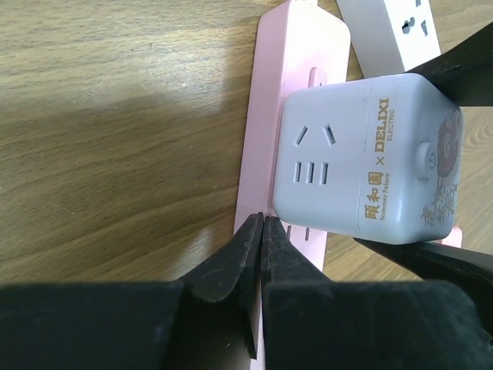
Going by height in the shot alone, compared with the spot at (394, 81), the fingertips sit lower.
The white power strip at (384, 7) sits 14 centimeters from the gripper's fingertips.
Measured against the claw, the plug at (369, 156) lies right.
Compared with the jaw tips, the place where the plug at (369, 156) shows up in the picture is higher.
